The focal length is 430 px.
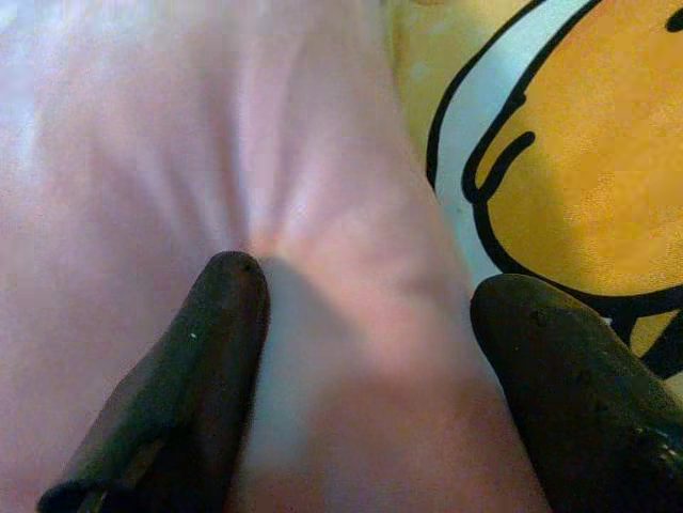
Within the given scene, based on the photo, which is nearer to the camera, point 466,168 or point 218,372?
point 218,372

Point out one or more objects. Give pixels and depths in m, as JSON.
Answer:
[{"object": "fabric", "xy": [161, 128], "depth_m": 0.108}]

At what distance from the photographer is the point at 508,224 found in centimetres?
15.4

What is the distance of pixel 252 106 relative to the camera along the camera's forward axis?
112 millimetres

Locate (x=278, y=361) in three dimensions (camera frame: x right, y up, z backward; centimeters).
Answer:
(-1.3, -2.2, -8.9)

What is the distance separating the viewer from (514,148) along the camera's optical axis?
164 millimetres

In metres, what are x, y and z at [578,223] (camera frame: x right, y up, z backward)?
(0.076, 0.009, -0.139)

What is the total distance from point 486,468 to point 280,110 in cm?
9.2

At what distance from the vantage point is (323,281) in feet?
0.33

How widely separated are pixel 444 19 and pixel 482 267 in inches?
5.50

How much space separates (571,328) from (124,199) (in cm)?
9.7

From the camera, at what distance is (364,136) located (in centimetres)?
11.5

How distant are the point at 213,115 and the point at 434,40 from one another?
0.496 feet

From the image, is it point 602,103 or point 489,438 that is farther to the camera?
point 602,103

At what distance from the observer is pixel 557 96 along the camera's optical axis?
0.524 feet

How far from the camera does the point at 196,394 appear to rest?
6.1 centimetres

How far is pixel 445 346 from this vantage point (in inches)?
3.49

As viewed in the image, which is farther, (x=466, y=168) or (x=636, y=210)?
(x=466, y=168)
